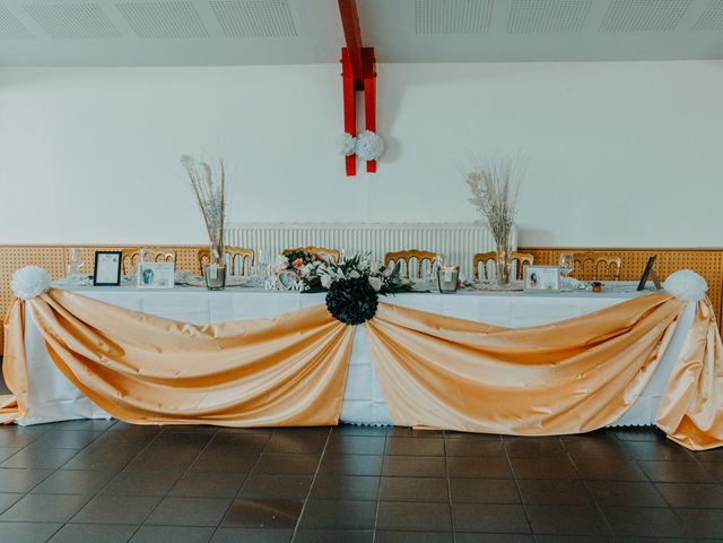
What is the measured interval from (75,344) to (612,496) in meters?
2.98

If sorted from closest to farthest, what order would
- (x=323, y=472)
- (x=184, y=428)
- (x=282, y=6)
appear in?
1. (x=323, y=472)
2. (x=184, y=428)
3. (x=282, y=6)

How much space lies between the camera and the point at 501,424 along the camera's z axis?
3619 millimetres

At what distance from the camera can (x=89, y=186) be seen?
6371 mm

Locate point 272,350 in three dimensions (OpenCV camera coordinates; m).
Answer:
(-0.51, 0.45, 3.71)

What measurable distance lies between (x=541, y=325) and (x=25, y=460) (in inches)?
112

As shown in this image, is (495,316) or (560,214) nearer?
(495,316)

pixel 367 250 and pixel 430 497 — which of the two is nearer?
pixel 430 497

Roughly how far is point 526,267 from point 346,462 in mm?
1587

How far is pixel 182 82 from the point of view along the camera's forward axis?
6.30 meters

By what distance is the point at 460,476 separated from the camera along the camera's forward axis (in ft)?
10.2

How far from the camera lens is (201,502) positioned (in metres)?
2.84

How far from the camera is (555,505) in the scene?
2.81 meters

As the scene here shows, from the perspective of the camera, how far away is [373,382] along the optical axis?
3.76 m

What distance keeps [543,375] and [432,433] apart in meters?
0.71

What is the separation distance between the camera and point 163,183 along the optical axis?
250 inches

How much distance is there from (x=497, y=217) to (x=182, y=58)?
3.58m

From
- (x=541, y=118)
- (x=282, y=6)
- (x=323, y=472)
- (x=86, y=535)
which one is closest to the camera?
(x=86, y=535)

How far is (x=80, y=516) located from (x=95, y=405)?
1.31 m

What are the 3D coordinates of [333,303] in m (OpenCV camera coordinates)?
(-0.16, 0.18, 3.67)

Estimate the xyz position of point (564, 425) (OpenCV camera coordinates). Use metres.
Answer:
(1.14, 0.86, 3.62)

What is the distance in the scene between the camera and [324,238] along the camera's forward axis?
20.3 feet

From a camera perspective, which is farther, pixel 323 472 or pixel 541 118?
pixel 541 118
